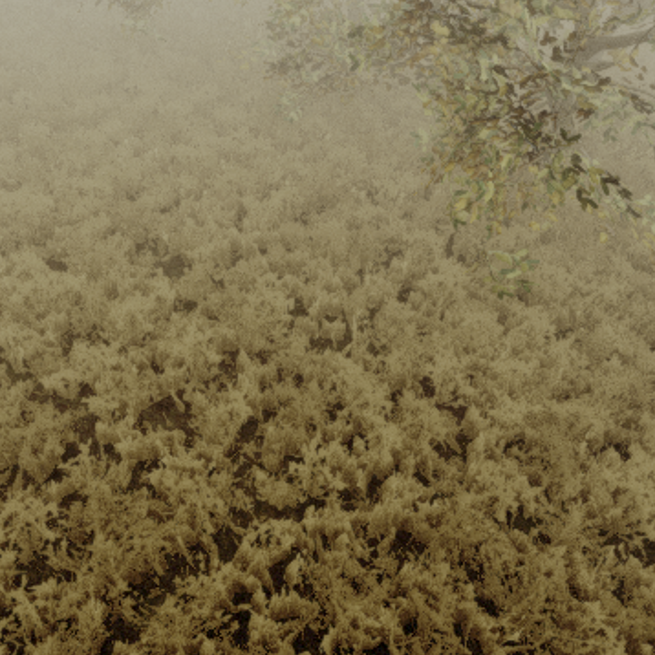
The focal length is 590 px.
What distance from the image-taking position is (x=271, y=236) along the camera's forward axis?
8434 mm

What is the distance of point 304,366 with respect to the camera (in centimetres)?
669

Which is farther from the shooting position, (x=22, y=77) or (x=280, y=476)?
(x=22, y=77)

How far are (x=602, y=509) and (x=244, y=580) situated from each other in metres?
3.36

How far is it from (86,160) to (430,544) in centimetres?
765

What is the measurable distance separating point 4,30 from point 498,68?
43.3ft

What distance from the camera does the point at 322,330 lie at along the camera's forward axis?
7.35 meters

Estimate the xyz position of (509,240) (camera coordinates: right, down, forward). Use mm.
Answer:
(2575, -1293, 8456)

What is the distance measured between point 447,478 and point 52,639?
3700 mm

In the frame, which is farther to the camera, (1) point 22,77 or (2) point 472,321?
(1) point 22,77

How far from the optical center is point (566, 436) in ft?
21.5

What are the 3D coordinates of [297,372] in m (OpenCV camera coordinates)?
(-0.37, 0.48, 6.98)

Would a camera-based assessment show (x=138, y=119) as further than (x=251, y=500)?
Yes

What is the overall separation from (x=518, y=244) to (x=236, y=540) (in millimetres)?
5740

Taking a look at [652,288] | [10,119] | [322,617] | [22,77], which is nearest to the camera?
[322,617]

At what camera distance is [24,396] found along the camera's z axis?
6357mm

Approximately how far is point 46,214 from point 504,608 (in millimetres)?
7525

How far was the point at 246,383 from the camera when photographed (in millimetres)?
6319

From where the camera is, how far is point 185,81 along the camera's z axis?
11.5m

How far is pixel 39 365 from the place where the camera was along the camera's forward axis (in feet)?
20.7

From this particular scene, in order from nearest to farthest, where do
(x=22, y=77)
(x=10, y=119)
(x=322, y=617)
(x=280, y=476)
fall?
(x=322, y=617)
(x=280, y=476)
(x=10, y=119)
(x=22, y=77)

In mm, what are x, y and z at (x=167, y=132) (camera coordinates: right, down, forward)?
(-2906, -3546, 10033)

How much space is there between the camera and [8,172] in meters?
9.07
